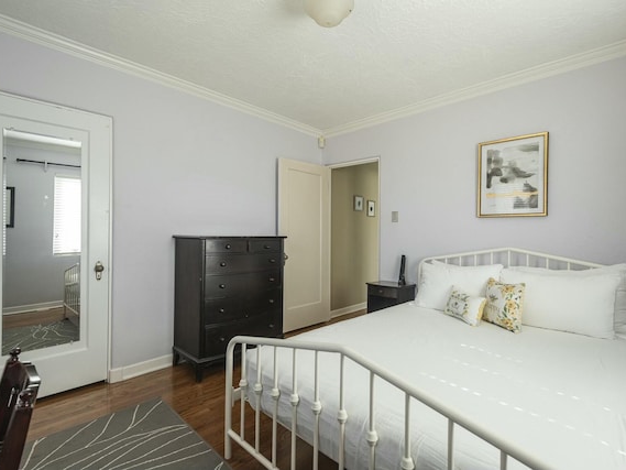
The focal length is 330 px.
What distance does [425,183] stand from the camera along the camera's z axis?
3308 mm

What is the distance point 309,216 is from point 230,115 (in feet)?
4.81

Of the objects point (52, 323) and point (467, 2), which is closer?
point (467, 2)

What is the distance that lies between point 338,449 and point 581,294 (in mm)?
1864

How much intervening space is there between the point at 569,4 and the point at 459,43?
24.2 inches

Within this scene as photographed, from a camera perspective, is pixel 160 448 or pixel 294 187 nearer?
pixel 160 448

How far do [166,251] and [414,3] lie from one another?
2632 mm

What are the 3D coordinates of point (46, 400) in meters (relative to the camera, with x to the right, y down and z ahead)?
(-1.89, 1.17, 2.35)

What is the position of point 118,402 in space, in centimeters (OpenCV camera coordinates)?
(-138, 118, 234)

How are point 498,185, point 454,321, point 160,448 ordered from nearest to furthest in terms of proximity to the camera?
point 160,448 < point 454,321 < point 498,185

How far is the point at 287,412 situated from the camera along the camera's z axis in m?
1.48

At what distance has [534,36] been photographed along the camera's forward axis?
2.17 meters

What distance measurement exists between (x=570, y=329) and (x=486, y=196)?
126cm

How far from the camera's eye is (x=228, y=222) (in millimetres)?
3378

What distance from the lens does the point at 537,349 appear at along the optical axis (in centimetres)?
179

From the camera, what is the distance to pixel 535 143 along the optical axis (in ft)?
8.62

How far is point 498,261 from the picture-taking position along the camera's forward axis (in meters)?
2.82

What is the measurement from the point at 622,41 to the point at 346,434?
10.0 ft

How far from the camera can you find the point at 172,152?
9.72ft

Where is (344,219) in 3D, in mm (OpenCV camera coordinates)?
(483, -232, 4873)

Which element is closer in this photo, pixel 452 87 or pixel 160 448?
pixel 160 448

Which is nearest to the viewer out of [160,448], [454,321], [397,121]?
[160,448]

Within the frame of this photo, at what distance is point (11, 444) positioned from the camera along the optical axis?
665 mm
